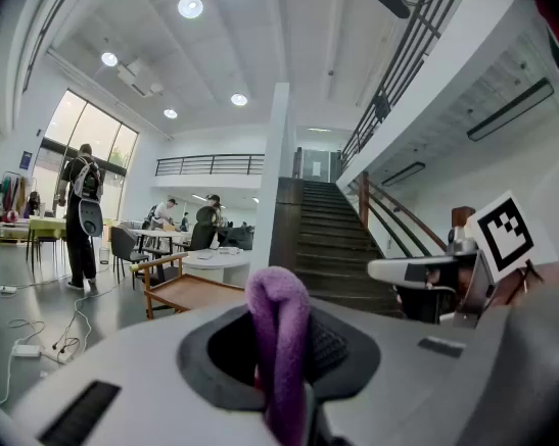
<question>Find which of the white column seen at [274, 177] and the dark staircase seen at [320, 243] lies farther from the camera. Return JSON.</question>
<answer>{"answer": "dark staircase"}</answer>
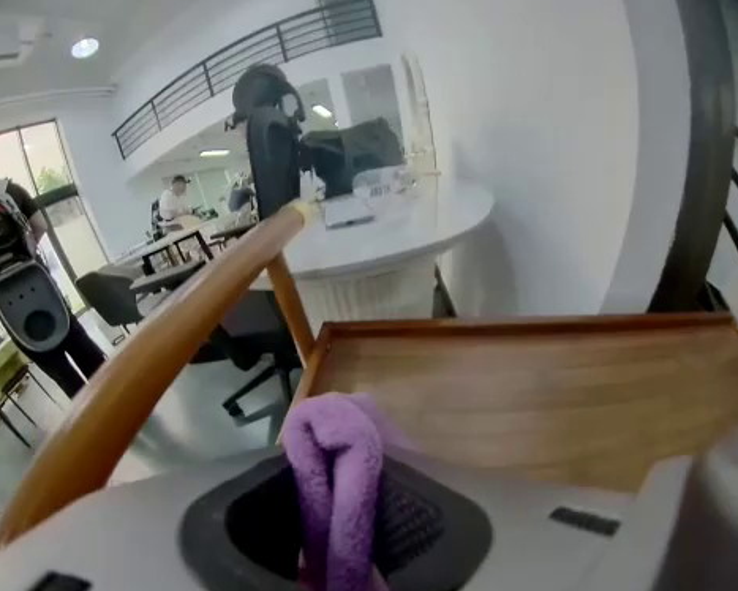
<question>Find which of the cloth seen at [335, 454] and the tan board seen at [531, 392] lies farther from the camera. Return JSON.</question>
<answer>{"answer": "tan board"}</answer>
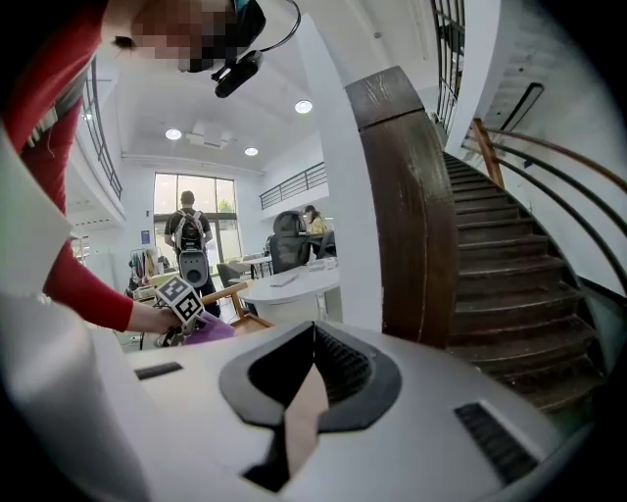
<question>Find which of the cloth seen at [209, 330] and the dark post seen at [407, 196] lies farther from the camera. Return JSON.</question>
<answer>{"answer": "cloth"}</answer>
